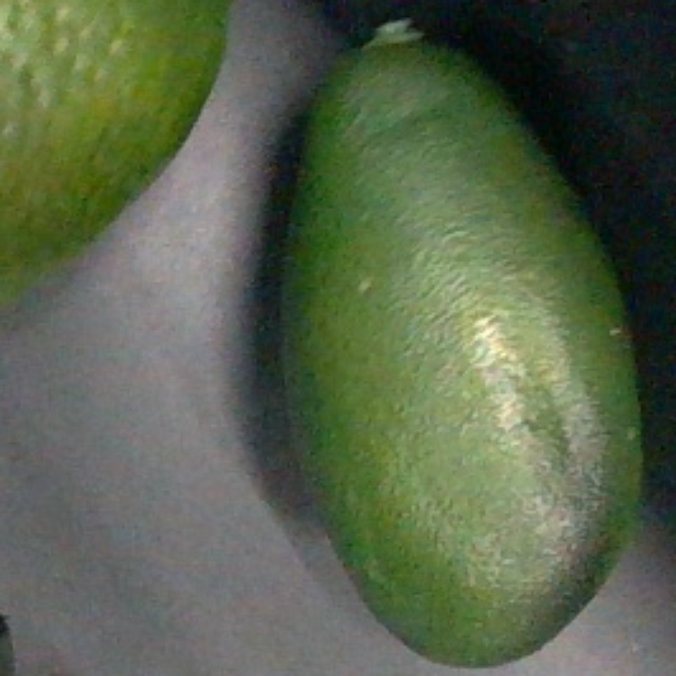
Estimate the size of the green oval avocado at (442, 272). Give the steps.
Real span: about 9.8 cm
Edges: (402, 20), (506, 663)
Apparent span = sqrt((506 - 402)^2 + (663 - 20)^2) = 651 px
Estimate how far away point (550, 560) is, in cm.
14.5
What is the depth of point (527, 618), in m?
0.149
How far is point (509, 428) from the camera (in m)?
0.139
